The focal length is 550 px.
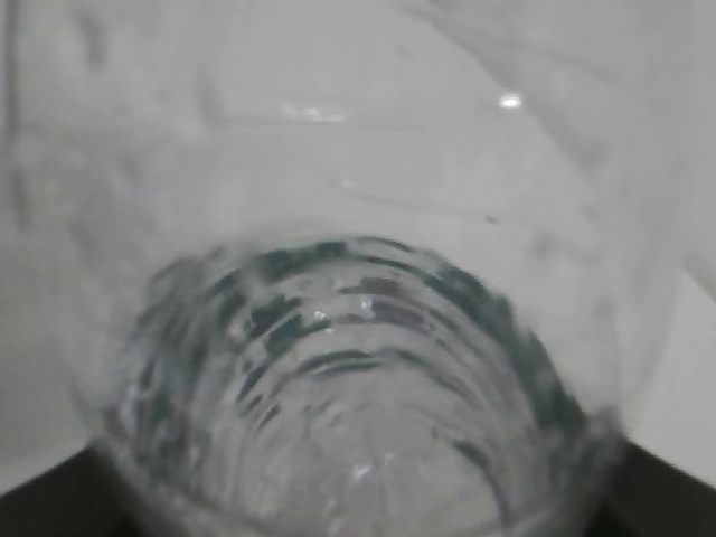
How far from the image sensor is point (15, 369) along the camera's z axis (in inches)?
7.03

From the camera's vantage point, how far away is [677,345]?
0.335 metres

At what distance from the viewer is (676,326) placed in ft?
1.139

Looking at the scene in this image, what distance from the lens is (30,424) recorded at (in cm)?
17.0

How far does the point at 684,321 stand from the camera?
0.355m

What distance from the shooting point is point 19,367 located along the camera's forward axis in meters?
0.179
